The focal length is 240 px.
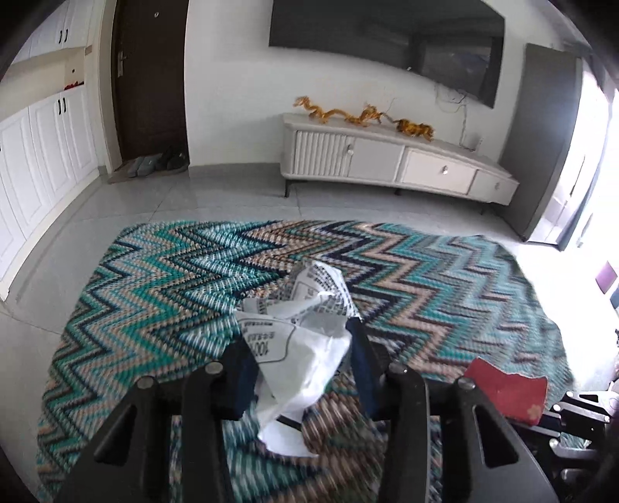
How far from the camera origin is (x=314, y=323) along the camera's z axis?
10.0cm

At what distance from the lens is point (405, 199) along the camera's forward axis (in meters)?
1.398

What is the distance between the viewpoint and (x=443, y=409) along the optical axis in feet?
0.200

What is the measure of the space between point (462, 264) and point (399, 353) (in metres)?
0.165

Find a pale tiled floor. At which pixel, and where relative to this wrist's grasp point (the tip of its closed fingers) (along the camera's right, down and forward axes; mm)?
(239, 194), offset (-373, -401, 1116)

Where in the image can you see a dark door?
(151, 77)

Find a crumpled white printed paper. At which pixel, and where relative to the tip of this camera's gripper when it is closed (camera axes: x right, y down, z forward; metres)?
[297, 329], offset (-0.004, -0.007, -0.037)

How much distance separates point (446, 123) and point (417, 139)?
45.7cm

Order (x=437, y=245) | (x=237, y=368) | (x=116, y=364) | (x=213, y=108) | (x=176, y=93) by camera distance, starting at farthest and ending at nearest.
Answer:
1. (x=176, y=93)
2. (x=213, y=108)
3. (x=437, y=245)
4. (x=116, y=364)
5. (x=237, y=368)

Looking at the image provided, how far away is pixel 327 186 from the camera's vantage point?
4.546ft

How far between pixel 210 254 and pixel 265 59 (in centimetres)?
128.2

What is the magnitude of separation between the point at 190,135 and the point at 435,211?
5.321 feet

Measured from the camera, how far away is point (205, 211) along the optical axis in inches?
44.10

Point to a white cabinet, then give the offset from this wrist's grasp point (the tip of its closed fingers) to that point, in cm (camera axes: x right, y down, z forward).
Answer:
(387, 158), offset (43.6, -58.5, 101.5)

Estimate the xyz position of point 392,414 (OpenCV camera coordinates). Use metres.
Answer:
(0.028, 0.050, 0.062)

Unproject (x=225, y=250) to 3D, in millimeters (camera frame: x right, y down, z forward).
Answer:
(-82, -10, 231)

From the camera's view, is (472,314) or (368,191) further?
(368,191)

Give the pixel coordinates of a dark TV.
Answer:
[387,34]

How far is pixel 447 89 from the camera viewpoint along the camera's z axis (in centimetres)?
106.8

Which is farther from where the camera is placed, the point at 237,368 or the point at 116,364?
the point at 116,364

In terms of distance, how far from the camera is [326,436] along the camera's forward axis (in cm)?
12.2

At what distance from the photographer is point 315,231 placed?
0.262 meters

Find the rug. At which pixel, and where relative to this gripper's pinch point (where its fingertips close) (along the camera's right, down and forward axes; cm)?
(173, 278), offset (-12.6, -1.8, 6.9)
